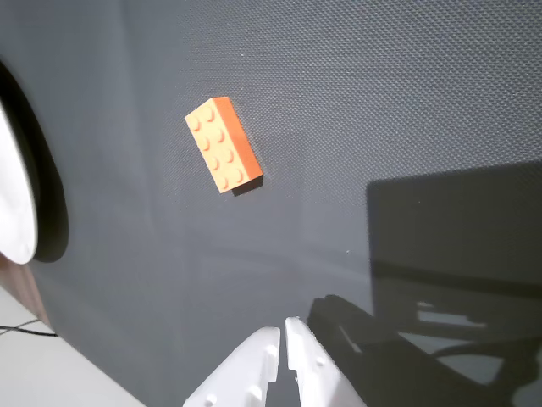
Query: I want the one farther from the camera, the plate seen at <15, 212> or pixel <428, 180>. Tell me briefly.
Result: The plate seen at <15, 212> is further away.
Query: Figure out whether pixel <497, 237> or pixel <255, 162> is nearer the camera. Tell me briefly.
Result: Pixel <497, 237> is nearer the lens.
Query: Tell me the distance between pixel <497, 237> and the plate seen at <15, 212>. Roughly is fine. Tell me briefly.
Result: Best guess: 31 centimeters.
Query: what depth is pixel <82, 112> at
Roughly is fine. Tell me briefly.
Result: It's about 19 centimeters away.
Query: Which of pixel <96, 64> and pixel <485, 345> is the camera farther from? Tell me briefly.
Result: Pixel <96, 64>.
Query: What's the z-distance of pixel <406, 141> from the camera? Roughly is fine. Tell me briefly.
Result: 9 centimeters or so.
